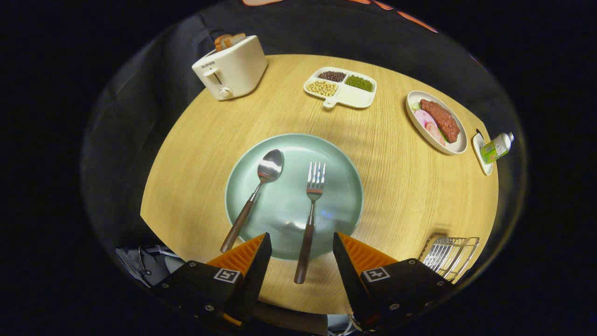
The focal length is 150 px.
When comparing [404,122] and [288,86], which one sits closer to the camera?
[404,122]

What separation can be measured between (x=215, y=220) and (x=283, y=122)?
257mm

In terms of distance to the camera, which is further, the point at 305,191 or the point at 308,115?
the point at 308,115

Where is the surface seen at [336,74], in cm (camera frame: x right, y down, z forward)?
(9.5, -31.3, 32.7)

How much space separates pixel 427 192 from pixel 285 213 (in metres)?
0.270

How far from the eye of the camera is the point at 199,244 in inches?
8.86

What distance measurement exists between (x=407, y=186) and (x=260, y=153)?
0.269 metres

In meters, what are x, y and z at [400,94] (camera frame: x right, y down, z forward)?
(0.270, -0.250, 0.302)

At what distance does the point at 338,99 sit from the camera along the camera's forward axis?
28.9cm

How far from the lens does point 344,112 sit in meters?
0.291

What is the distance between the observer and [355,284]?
0.067 meters

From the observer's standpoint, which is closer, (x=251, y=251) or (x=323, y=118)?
(x=251, y=251)

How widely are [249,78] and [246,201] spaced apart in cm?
32.6

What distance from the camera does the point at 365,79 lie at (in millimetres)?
316

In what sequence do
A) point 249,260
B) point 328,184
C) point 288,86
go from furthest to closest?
point 288,86 > point 328,184 > point 249,260

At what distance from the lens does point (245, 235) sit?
204 millimetres

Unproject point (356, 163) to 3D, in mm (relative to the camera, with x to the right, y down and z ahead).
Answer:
(94, -22, 255)

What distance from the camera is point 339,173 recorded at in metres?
0.237

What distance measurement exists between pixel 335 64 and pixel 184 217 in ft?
2.138

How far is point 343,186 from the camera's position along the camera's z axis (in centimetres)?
23.0

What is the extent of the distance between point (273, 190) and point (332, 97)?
9.84 inches

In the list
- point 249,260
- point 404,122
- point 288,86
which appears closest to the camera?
point 249,260

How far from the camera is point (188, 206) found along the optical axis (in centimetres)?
25.3
